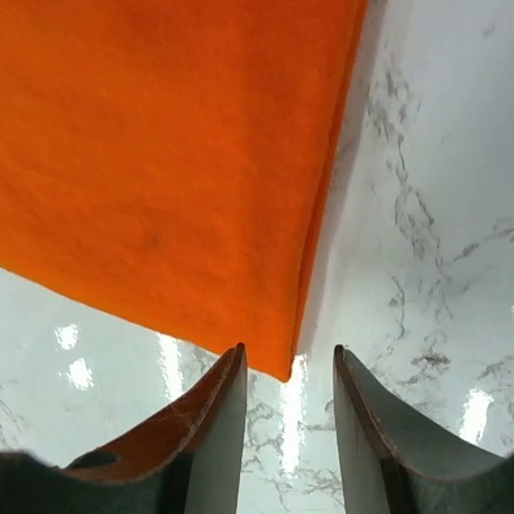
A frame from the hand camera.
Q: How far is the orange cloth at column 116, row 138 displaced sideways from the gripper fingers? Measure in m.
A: left: 0.055 meters
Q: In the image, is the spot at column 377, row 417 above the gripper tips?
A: no
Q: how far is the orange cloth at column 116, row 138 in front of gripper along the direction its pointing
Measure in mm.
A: 62 millimeters
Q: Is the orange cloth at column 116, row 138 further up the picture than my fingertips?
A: yes
